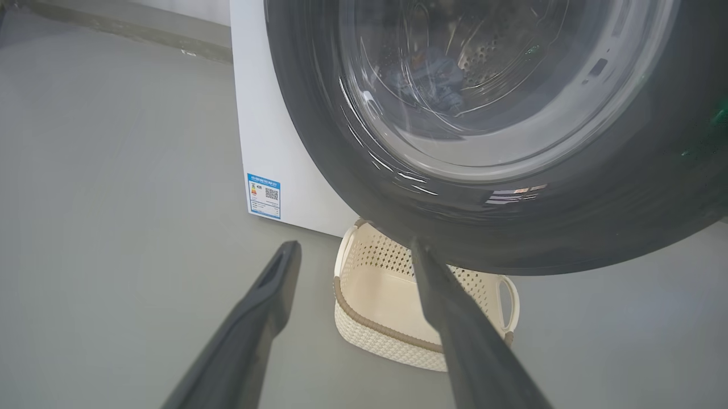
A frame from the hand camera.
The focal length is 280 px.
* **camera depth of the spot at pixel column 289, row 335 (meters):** 0.44
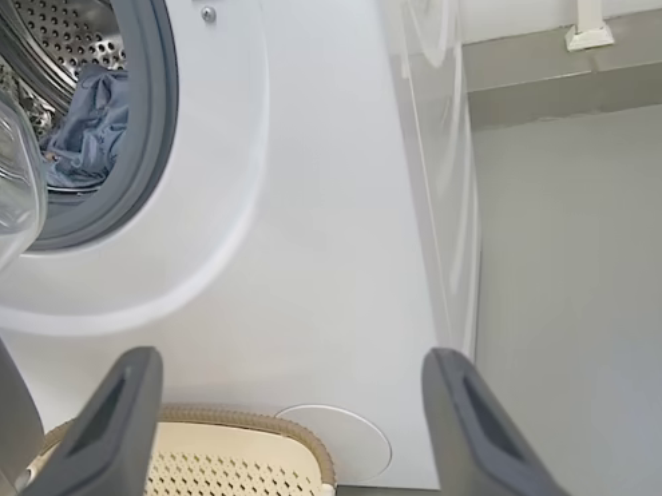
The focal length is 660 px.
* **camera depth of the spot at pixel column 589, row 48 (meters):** 0.96
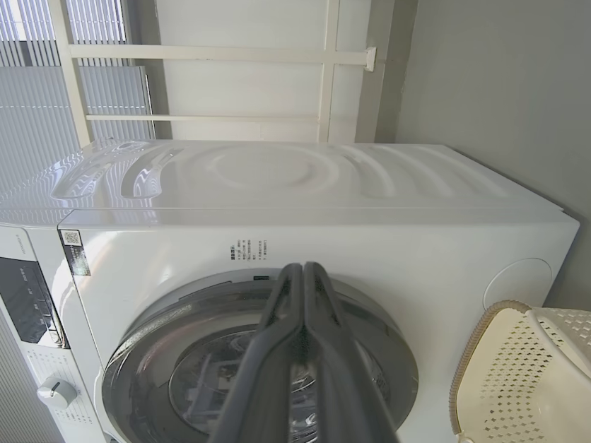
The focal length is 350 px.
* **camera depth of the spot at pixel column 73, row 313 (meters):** 0.44
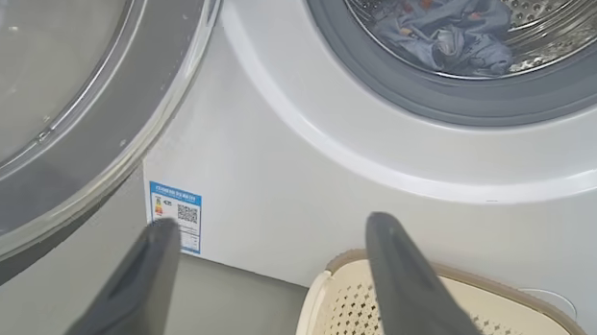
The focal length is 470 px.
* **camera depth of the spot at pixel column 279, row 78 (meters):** 0.43
